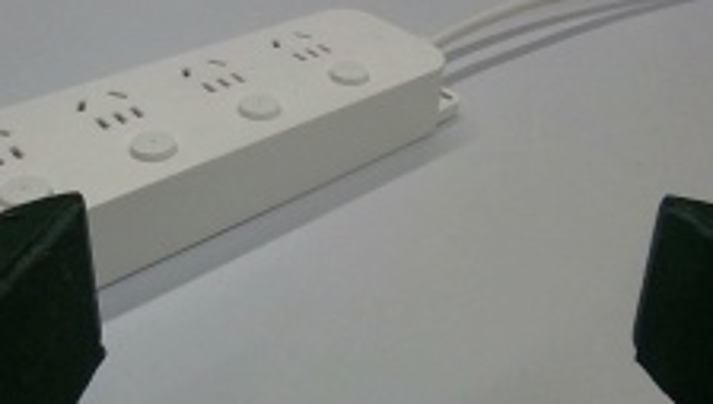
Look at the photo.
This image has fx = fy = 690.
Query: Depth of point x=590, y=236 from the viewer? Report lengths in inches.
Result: About 9.9 inches
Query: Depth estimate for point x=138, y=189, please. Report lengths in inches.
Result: About 8.0 inches
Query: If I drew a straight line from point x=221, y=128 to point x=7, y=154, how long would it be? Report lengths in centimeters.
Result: About 6.7 centimeters
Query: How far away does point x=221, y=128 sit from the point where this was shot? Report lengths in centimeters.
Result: About 23.2 centimeters
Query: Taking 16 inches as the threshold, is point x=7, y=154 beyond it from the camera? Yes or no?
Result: No
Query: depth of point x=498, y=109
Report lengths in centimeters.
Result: About 32.2 centimeters
